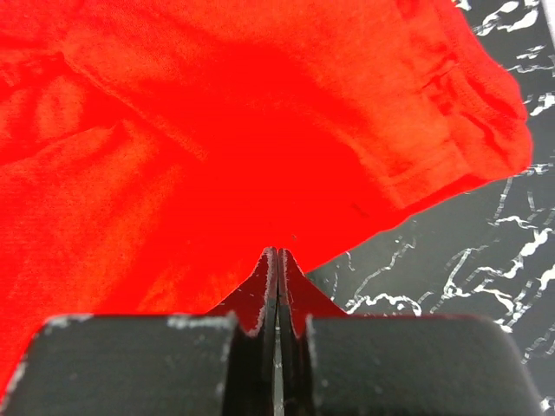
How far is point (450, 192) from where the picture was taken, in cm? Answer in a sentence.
Measured from the camera, point (450, 192) is 23.2 centimeters away.

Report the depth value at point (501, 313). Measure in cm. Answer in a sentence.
The camera sees point (501, 313) at a depth of 26.4 centimeters.

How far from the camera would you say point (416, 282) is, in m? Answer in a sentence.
In this image, the depth of point (416, 282) is roughly 0.237 meters.

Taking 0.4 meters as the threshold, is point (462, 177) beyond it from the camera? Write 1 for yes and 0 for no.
0

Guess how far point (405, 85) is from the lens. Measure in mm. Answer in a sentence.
Measured from the camera, point (405, 85) is 207 millimeters away.

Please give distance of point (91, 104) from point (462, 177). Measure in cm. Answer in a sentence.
The Euclidean distance from point (91, 104) to point (462, 177) measures 21.3 centimeters.

